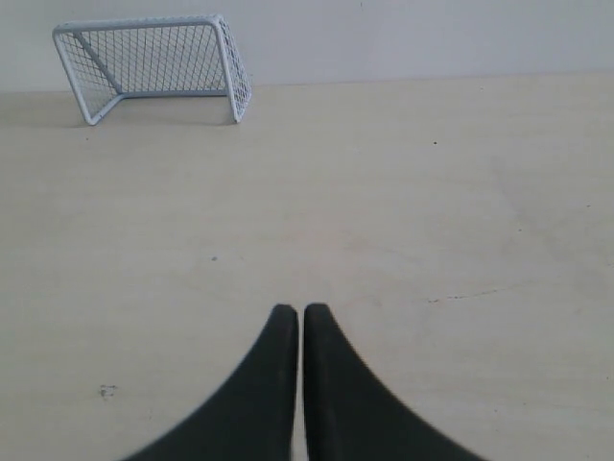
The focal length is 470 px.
Could you estimate how far the goal at <154, 62> is from the camera, in cm? Roughly is fine. Approximately 66 centimeters
Who's closer to the camera, pixel <418, 148> or pixel <190, 47>? Pixel <418, 148>
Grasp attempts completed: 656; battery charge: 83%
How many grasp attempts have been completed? 656 grasp attempts have been completed.
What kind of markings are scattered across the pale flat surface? Small dark specks and faint scratches
From this vantage point, how far off is pixel <30, 239>, in cm? Roughly is fine. Approximately 44 centimeters
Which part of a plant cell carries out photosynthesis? The chloroplast
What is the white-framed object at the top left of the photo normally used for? Scoring in games like soccer
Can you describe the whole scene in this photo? A miniature white goal with a net stands at the back left of a pale, mostly empty tabletop. Two dark gripper fingers point in from the bottom centre, and a plain light background shows along the top.
which one is more distant pixel <460, 250> or pixel <246, 57> Pixel <246, 57>
